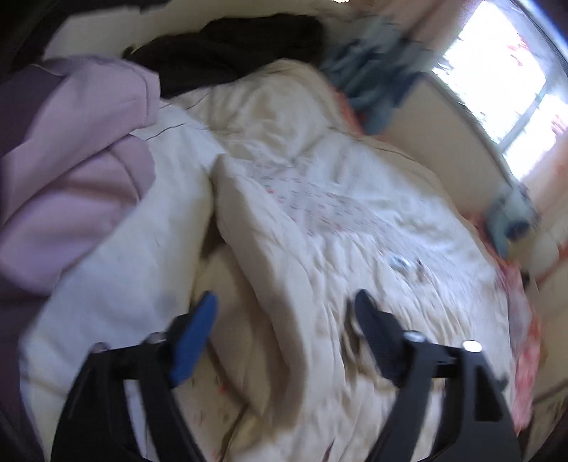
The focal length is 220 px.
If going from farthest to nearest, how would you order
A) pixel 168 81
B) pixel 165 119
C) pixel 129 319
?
pixel 168 81, pixel 165 119, pixel 129 319

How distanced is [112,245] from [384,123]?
87.9 centimetres

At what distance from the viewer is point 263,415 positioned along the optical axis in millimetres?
149

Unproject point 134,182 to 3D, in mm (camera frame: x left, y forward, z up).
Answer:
(110, 129, 41)

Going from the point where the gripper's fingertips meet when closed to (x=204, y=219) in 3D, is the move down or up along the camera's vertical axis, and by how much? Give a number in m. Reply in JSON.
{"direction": "up", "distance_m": 0.055}

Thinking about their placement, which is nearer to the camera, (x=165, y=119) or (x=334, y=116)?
(x=165, y=119)

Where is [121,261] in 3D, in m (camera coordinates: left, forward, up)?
(0.129, 0.137, -0.018)

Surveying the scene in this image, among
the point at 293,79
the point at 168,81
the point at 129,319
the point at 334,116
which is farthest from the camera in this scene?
the point at 334,116

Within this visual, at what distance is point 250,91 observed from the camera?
0.394 meters

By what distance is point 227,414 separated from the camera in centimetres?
14.9

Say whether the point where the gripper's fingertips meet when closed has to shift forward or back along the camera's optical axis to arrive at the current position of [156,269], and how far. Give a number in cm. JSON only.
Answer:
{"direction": "forward", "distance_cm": 3.3}

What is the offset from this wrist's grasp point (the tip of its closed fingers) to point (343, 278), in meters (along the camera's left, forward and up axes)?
(-0.084, 0.170, -0.022)

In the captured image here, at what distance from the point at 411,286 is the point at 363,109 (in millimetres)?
645

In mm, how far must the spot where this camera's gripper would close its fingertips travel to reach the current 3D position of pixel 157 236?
126

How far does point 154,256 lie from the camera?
6.50 inches

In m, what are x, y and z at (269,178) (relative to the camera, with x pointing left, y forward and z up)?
(0.028, 0.384, 0.107)

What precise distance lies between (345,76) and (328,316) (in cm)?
77.8

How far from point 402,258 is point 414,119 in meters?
0.668

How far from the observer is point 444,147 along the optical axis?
2.467 feet

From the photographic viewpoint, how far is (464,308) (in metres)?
0.469

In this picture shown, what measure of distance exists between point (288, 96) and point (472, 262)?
0.914 meters

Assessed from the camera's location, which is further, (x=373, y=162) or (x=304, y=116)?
(x=373, y=162)

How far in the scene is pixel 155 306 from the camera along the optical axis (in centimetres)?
15.4

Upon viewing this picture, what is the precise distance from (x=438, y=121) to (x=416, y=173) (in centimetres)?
29.8

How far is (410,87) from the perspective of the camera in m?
0.542

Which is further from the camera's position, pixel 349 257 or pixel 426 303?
pixel 426 303

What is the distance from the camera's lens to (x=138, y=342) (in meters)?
0.130
